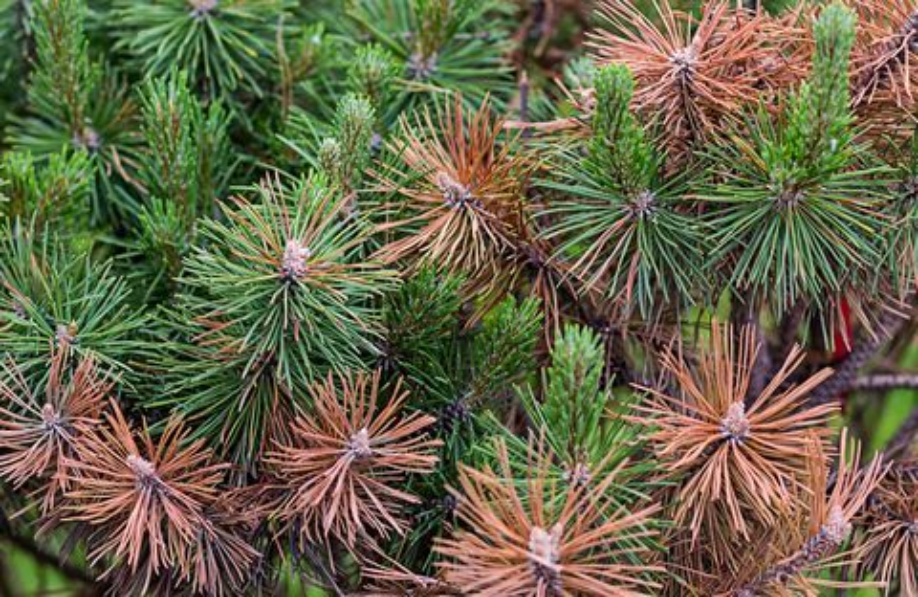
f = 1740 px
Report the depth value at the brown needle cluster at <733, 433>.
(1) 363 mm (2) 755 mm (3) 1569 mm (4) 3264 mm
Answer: (2) 755 mm
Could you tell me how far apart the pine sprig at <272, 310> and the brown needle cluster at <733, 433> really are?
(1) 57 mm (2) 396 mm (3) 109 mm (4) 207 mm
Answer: (4) 207 mm
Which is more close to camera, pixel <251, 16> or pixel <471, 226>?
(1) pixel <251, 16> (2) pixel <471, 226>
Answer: (2) pixel <471, 226>
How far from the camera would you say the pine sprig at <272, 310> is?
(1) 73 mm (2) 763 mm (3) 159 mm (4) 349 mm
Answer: (2) 763 mm
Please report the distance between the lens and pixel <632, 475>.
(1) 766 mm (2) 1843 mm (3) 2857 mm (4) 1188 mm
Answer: (1) 766 mm
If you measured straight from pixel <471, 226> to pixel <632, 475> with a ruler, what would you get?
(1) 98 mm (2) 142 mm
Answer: (2) 142 mm
